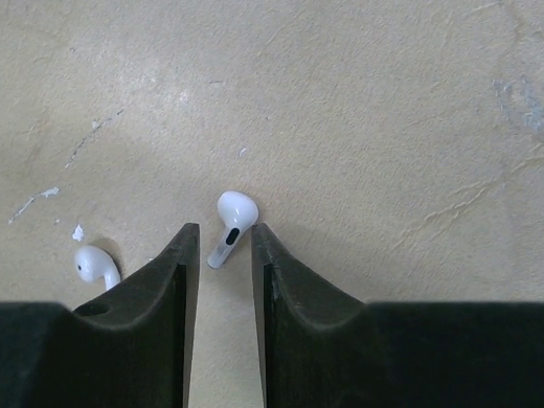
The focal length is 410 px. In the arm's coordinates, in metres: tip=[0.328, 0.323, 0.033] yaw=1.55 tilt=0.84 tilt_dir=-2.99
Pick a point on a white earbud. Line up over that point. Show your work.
White earbud: pixel (236, 211)
Where the gripper would land: (232, 226)
Gap right in the image ≈ 0.002 m
Gap up in the image ≈ 0.006 m
Image right, in the arm's axes = (cos(yaw), sin(yaw)) = (cos(1.55), sin(1.55)) = (0.021, 1.000)
Image up, in the arm's axes = (-sin(yaw), cos(yaw)) = (-1.000, 0.021)
Move = gap right × image right + gap up × image up = 0.002 × (0.021, 1.000) + 0.006 × (-1.000, 0.021) = (-0.006, 0.002) m
Target = tip + move = (0.328, 0.323) + (-0.006, 0.002) = (0.322, 0.325) m
Length of the move = √((-0.006)² + 0.002²) = 0.006 m
Lined up already (within 0.02 m)? 0.006 < 0.02, so yes
